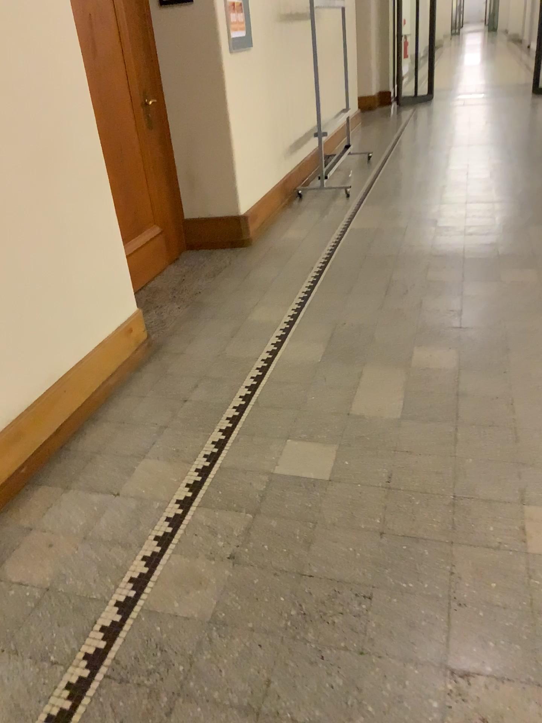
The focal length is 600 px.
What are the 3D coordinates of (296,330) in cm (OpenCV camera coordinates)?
(13, -12, 304)

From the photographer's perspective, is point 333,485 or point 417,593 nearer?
point 417,593

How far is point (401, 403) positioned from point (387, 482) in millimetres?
471

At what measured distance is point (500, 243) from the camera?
388cm

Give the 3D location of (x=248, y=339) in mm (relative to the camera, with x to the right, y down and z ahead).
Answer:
(-107, -74, 3014)

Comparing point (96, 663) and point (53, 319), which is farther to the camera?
point (53, 319)

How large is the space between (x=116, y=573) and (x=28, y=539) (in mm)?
357

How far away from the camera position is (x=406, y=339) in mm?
2852

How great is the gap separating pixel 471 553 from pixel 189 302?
2.26 m

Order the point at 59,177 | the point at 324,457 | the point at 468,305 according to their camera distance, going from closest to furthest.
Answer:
the point at 324,457 < the point at 59,177 < the point at 468,305

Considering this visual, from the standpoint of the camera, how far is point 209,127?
4.03 m

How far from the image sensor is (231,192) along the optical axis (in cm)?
423

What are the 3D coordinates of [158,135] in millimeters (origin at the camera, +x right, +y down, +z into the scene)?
(-715, -1396, 3850)

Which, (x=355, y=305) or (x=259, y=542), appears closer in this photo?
(x=259, y=542)

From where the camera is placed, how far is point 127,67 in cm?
351

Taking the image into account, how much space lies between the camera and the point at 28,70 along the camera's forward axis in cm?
210

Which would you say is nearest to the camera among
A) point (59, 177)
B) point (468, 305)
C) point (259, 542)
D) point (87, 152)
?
point (259, 542)

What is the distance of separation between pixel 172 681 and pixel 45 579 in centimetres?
54

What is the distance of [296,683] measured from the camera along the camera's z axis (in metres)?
1.40

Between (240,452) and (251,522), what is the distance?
0.38 meters

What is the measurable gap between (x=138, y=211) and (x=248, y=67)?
135cm

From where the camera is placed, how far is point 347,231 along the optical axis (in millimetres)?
4352

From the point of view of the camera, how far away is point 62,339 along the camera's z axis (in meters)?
2.38
